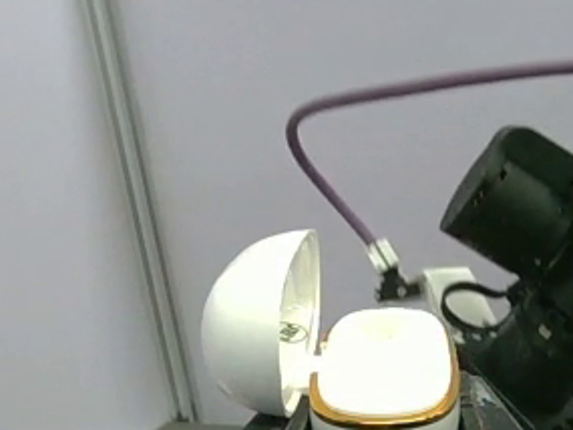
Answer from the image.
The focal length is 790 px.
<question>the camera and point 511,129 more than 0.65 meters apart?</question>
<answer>no</answer>
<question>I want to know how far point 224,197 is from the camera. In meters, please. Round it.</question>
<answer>0.97 meters</answer>
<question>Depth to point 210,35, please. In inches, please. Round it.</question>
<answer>37 inches</answer>
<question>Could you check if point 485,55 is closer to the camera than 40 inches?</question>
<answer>yes</answer>
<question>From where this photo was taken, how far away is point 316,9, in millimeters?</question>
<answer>864 millimeters</answer>
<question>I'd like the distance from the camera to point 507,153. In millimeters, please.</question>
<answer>380 millimeters</answer>
